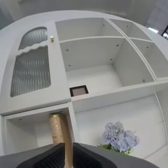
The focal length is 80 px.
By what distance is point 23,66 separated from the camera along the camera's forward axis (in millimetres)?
311

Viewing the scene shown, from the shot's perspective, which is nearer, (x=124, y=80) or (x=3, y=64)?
(x=124, y=80)

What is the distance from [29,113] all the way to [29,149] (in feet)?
0.78

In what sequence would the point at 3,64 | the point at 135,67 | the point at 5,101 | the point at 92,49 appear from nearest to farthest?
1. the point at 5,101
2. the point at 135,67
3. the point at 92,49
4. the point at 3,64

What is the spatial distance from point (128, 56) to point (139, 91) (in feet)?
0.78

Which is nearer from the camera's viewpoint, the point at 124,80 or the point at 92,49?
the point at 92,49

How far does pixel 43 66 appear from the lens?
30.7cm

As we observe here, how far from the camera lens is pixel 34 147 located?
0.996 ft

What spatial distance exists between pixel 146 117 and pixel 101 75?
1.478ft

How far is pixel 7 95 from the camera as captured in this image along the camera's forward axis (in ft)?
0.77

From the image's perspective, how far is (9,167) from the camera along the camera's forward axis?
0.074 ft

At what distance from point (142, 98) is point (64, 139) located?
60.3cm

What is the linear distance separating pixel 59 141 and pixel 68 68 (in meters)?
0.48

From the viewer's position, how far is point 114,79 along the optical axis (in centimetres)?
60.3

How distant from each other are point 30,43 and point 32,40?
26mm

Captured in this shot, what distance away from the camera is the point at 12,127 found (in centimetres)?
21.4

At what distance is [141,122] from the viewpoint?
17.92 inches

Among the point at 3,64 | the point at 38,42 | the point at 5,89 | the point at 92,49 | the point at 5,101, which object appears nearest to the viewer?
the point at 5,101

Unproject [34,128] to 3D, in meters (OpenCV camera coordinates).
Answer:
(-0.296, 0.259, 0.377)

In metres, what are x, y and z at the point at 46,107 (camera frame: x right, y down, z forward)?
(-0.125, 0.075, 0.236)

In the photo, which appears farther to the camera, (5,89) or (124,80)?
(124,80)

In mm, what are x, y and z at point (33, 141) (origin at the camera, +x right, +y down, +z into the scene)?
(-278, 307, 314)

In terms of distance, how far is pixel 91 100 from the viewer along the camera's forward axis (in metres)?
0.30
